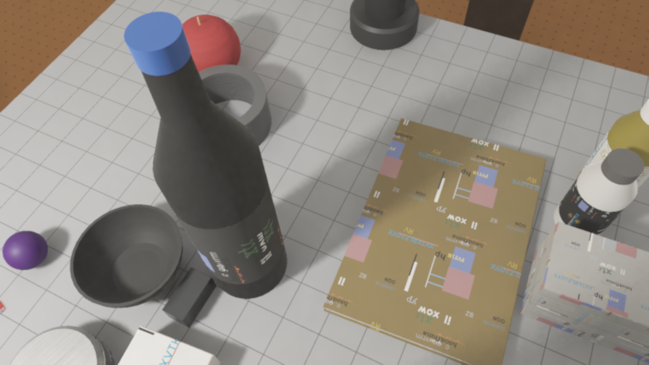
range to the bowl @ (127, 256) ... 522 millimeters
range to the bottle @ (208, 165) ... 324 millimeters
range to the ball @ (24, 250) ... 496 millimeters
